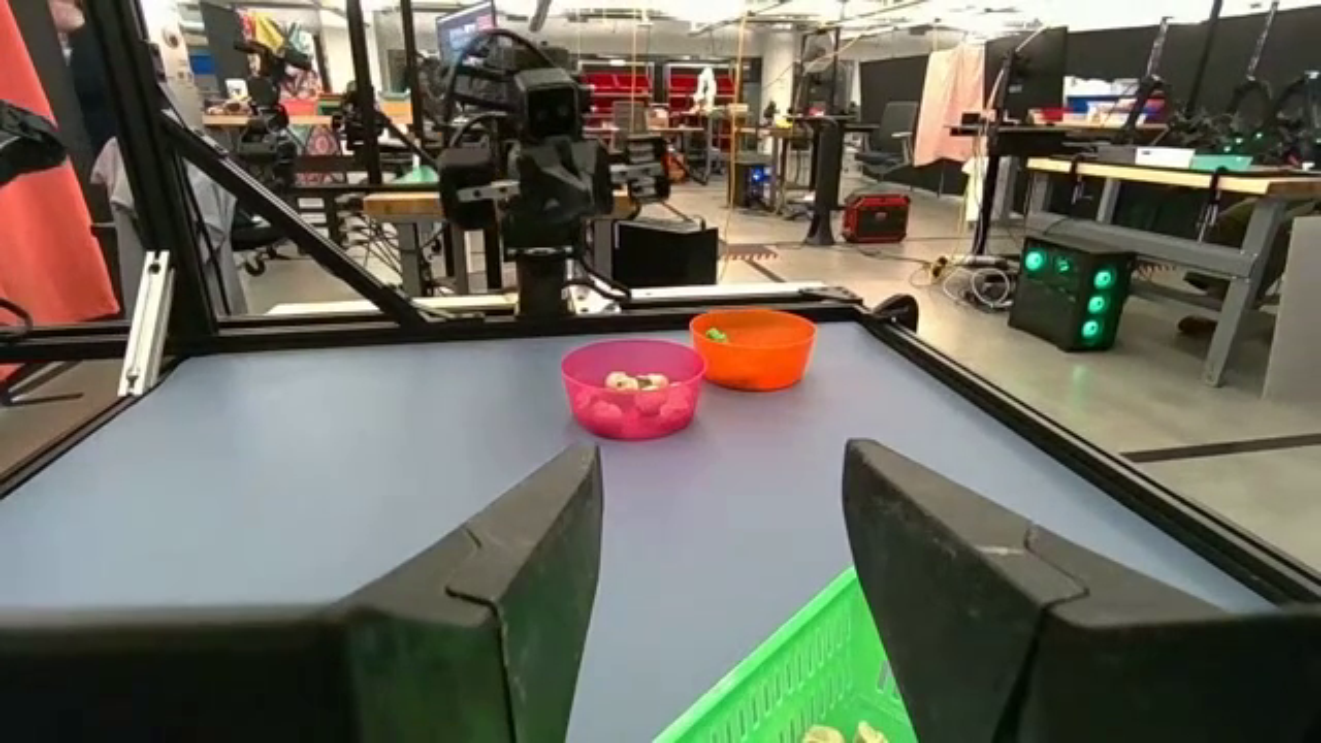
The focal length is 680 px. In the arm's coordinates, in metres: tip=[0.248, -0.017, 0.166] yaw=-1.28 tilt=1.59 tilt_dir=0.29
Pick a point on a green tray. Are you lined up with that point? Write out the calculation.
Green tray: at (814, 680)
Going straight down, the gripper lands: below the image
Offset right in the image ~ 0.051 m
Offset up in the image ~ 0.112 m
Image right, in the arm's axes = (cos(yaw), sin(yaw)) = (cos(-1.28), sin(-1.28)) = (0.287, -0.958)
Image up, in the arm's axes = (-sin(yaw), cos(yaw)) = (0.958, 0.287)
Move = offset right * image right + offset up * image up = 0.051 * (0.287, -0.958) + 0.112 * (0.958, 0.287) = (0.122, -0.017) m
Target = tip + move = (0.248, -0.017) + (0.122, -0.017) = (0.370, -0.034) m
Distance to move = sqrt(0.122**2 + (-0.017)**2) = 0.123 m
Lined up (within 0.02 m)? 0.123 >= 0.02, so no
